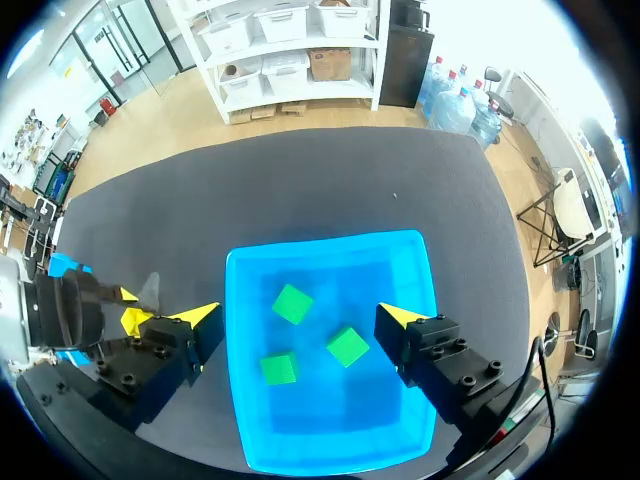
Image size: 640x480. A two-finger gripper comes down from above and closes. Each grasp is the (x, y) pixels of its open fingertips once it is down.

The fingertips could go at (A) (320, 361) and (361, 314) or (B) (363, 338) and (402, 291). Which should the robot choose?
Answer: A

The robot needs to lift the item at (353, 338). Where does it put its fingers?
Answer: [[326, 357], [364, 325]]

